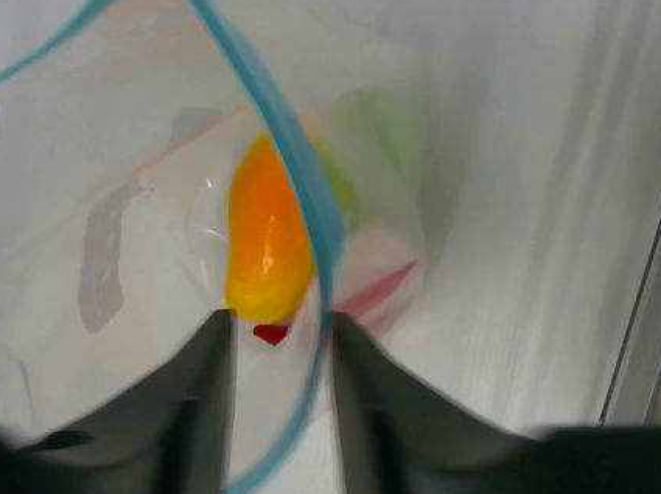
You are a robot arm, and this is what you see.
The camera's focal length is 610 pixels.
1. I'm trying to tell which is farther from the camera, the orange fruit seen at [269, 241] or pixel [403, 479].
the orange fruit seen at [269, 241]
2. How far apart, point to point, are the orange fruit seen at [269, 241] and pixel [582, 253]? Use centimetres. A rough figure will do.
16 centimetres
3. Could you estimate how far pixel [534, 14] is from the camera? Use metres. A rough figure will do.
0.31 metres
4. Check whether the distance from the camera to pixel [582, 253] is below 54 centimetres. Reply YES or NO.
YES
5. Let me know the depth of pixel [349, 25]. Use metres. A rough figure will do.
0.36 metres
